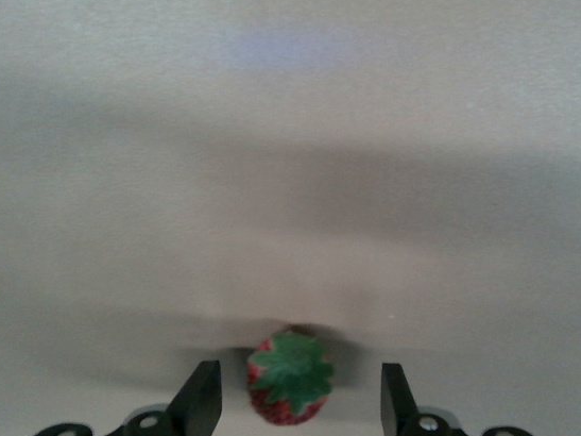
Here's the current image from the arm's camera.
To face the small red strawberry head-on, the hand should translate 0.2 inches to the left and 0.5 inches up.
